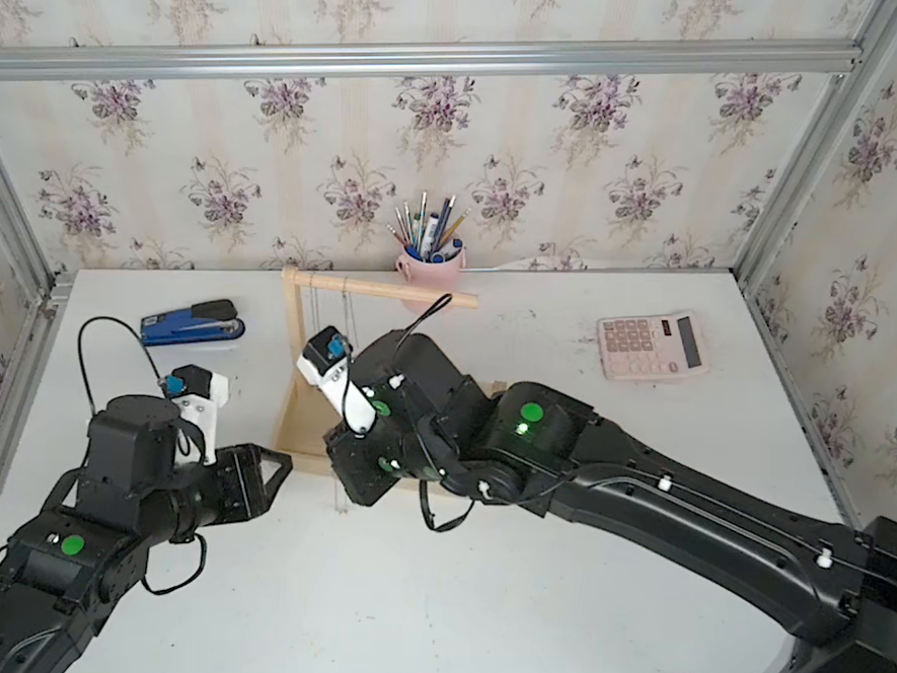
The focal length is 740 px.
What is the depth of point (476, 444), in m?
0.51
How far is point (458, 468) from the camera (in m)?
0.52
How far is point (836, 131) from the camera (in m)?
1.04
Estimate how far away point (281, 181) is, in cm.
112.6
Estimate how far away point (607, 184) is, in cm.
116.0
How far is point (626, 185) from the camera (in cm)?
116.1
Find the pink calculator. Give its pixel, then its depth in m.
(633, 349), 1.116 m
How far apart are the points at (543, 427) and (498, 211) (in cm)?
73.9
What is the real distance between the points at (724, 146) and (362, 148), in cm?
54.0
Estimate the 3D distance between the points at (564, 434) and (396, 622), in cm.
46.3
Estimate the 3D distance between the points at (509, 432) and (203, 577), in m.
0.32
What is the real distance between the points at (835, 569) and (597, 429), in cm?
15.6
